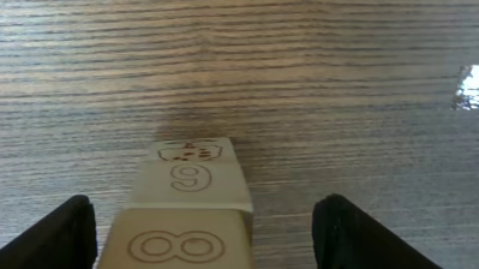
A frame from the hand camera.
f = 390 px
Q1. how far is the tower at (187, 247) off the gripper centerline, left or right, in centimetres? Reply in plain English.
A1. Close to 0.4 cm to the left.

